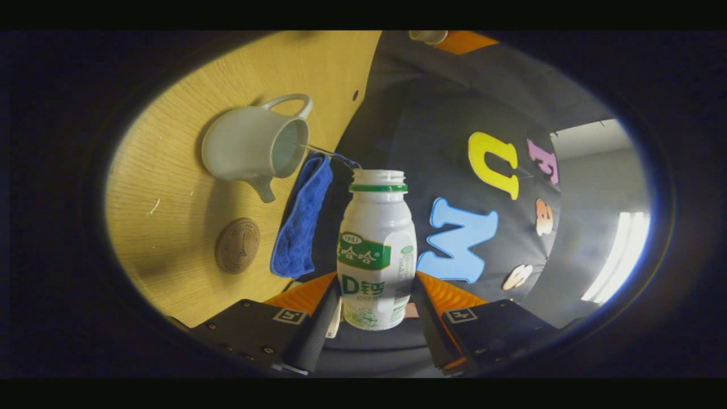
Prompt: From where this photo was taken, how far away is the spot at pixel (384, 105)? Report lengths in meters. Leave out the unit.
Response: 0.469

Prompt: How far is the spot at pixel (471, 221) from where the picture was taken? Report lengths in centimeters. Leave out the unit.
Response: 50.8

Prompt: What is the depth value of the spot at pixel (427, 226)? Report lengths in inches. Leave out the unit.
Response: 20.2

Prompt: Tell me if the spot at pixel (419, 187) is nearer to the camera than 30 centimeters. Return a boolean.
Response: False

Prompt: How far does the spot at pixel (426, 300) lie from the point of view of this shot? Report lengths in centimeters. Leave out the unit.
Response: 9.5

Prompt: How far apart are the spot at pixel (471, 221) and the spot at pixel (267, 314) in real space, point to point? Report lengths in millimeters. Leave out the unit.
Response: 616

